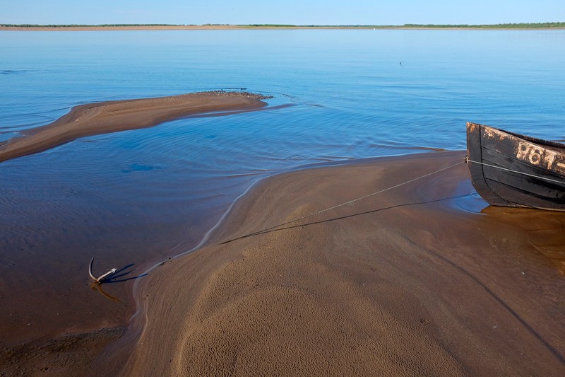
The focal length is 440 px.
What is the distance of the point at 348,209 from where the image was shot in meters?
7.66

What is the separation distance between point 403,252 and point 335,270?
3.85 feet

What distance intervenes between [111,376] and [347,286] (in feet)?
8.94

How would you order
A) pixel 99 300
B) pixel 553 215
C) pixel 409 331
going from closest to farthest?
pixel 409 331, pixel 99 300, pixel 553 215

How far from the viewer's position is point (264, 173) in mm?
10320

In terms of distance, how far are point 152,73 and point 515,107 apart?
2287 centimetres

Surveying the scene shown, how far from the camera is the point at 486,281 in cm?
548

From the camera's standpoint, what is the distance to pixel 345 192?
8.50 m

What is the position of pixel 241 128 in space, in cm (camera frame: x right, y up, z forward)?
(-144, 209, 1518)

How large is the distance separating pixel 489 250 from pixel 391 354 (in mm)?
3043

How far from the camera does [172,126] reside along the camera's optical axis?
599 inches

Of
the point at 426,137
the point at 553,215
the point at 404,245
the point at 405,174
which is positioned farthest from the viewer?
the point at 426,137

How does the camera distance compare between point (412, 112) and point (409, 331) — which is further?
point (412, 112)

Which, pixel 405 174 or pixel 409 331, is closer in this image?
pixel 409 331

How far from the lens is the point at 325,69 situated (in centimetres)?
3359

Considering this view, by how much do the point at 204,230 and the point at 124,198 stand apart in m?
2.30

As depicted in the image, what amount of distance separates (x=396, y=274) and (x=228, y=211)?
3.50 metres

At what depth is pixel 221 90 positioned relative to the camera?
74.9ft

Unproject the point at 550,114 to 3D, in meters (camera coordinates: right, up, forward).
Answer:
(10.75, 2.95, 17.48)

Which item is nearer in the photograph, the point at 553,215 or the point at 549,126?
the point at 553,215

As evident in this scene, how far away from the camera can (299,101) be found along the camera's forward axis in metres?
20.6

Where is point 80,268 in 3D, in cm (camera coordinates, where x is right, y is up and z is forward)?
(-278, -110, 602)

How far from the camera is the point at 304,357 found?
412 cm
